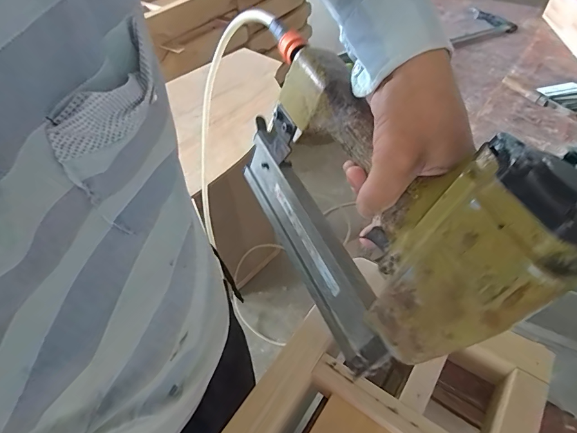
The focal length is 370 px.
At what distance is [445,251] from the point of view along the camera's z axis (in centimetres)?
19.8

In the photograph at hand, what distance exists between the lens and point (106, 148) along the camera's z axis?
184 mm

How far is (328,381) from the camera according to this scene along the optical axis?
356mm

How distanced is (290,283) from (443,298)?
1214 millimetres

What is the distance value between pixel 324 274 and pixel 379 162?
0.486 feet

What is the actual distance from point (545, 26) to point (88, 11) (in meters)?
1.415

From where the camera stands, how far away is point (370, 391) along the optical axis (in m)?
0.342

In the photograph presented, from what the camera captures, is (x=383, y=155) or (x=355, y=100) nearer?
(x=383, y=155)

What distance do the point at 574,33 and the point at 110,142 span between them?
1305 millimetres

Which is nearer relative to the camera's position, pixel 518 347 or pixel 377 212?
pixel 377 212

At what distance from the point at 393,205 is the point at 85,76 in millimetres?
189

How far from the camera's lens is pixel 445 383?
1.296ft

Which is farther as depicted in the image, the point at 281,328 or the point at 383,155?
the point at 281,328

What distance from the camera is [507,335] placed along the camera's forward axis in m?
0.362

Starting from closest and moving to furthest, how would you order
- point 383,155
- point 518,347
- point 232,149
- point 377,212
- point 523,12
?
1. point 383,155
2. point 377,212
3. point 518,347
4. point 232,149
5. point 523,12

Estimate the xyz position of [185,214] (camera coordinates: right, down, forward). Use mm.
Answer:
(-75, -1, 280)

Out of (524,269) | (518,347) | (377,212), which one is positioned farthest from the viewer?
(518,347)

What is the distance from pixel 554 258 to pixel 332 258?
0.192 meters

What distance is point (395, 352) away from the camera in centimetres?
25.1

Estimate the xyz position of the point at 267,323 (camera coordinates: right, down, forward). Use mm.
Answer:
(-71, 387, 1335)

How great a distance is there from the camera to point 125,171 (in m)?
0.210

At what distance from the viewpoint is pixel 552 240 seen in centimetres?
15.3

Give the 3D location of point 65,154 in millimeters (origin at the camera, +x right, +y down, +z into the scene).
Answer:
(-99, -28, 174)
